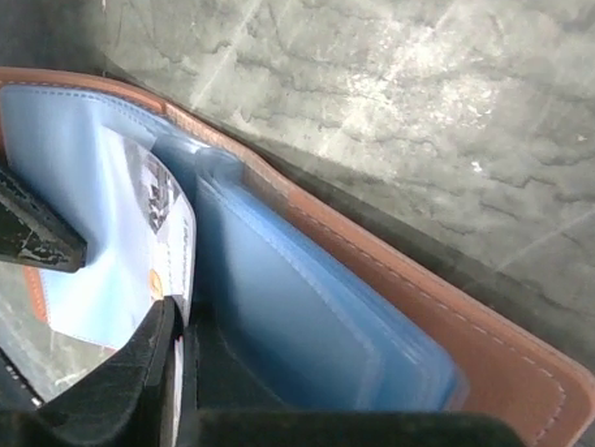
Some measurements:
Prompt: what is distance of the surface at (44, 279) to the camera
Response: I'd estimate 19.0 centimetres.

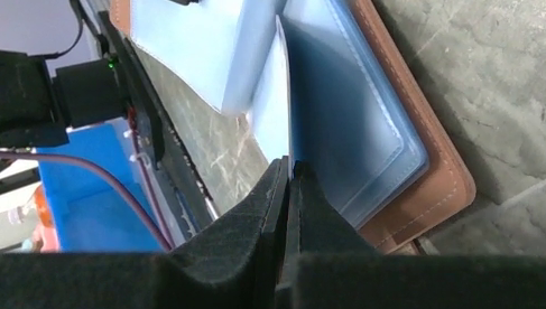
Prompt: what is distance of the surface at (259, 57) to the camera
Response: I'd estimate 17.0 centimetres.

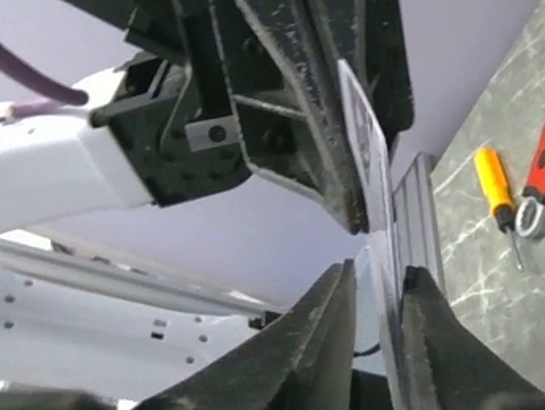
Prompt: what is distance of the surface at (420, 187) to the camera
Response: I'd estimate 69.1 centimetres.

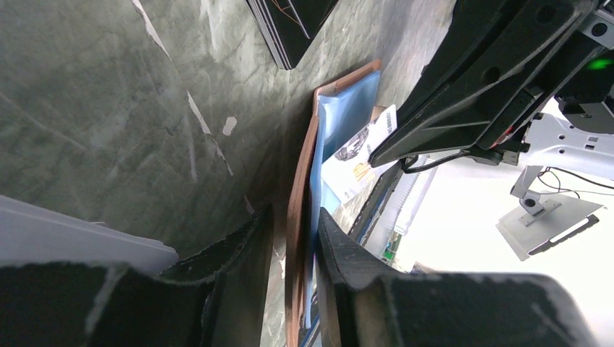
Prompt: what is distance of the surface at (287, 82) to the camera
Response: I'd estimate 13.3 centimetres.

